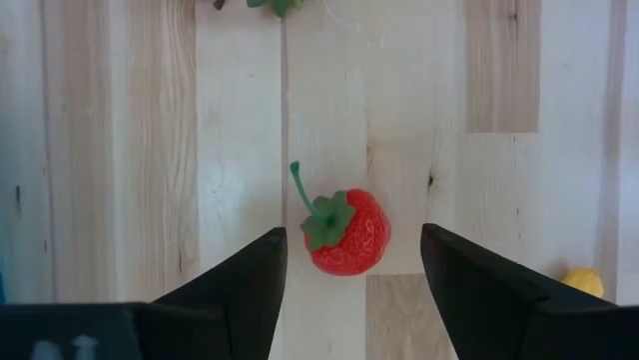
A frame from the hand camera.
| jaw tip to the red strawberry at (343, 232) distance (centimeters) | 3.4 |
